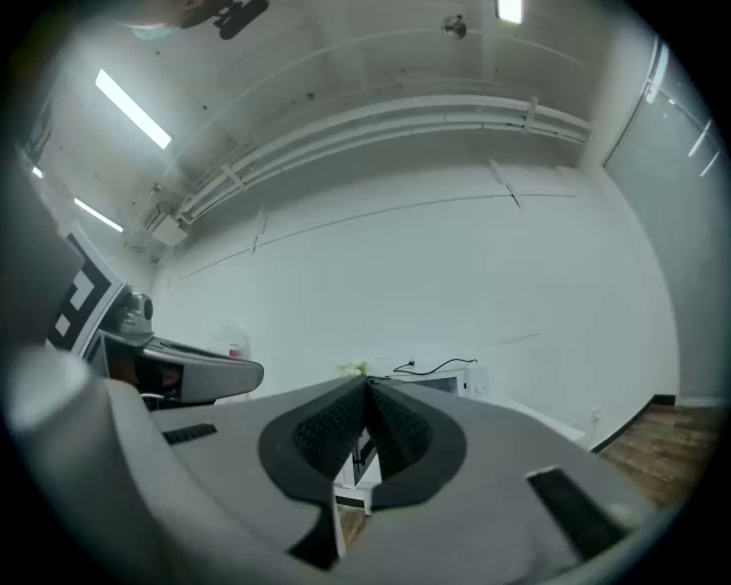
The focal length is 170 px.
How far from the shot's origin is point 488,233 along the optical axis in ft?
3.614

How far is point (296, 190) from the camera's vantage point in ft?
6.151

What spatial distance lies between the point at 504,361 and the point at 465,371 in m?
0.466

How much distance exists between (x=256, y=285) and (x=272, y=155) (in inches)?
52.43

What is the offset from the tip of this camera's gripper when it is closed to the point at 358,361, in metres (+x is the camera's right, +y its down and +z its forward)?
(-0.035, 0.384, 0.873)

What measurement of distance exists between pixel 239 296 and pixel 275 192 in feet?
4.762

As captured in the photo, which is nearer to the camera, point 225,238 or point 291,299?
point 291,299

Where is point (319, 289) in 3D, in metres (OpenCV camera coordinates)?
(-0.358, 0.009, 1.312)

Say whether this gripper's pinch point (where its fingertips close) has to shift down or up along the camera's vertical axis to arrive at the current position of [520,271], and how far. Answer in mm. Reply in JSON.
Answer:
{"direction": "up", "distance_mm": 171}

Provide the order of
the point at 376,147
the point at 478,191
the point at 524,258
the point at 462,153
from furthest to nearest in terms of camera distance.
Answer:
the point at 376,147
the point at 462,153
the point at 478,191
the point at 524,258

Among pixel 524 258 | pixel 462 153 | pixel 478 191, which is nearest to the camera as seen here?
pixel 524 258

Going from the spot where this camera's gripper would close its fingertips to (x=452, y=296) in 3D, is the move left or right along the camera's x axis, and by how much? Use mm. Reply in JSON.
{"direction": "right", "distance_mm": 570}

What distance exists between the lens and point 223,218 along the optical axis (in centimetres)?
225.9

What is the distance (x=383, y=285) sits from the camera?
1185mm

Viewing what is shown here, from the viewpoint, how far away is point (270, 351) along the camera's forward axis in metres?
1.256

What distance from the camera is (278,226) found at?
1716 millimetres

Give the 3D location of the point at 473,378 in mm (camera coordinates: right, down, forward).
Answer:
(435, 364, 579)

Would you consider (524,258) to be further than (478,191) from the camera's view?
No

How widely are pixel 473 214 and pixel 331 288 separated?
1273 mm

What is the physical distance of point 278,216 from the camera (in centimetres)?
178.6

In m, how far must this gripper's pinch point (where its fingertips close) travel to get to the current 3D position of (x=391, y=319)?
1.012

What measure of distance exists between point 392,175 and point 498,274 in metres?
1.349

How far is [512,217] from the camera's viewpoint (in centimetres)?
108.9

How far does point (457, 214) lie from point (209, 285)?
2.882m

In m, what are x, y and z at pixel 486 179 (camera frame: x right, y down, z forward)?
(1.142, -1.027, 1.270)

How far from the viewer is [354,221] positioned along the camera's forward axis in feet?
4.753

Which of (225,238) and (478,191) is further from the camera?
(225,238)
